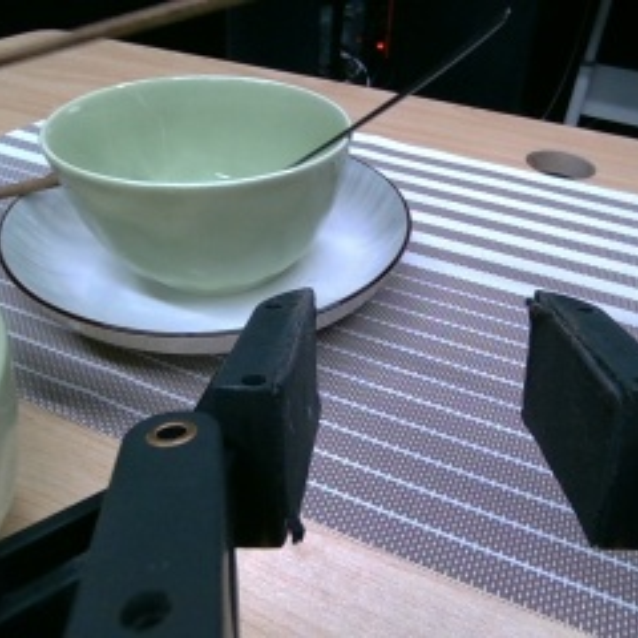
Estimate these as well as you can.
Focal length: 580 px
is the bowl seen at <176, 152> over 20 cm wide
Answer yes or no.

No.

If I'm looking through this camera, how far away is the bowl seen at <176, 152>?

28.5 cm.

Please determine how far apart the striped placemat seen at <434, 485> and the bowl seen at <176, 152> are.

20.3 cm.

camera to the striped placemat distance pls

19.4 cm.

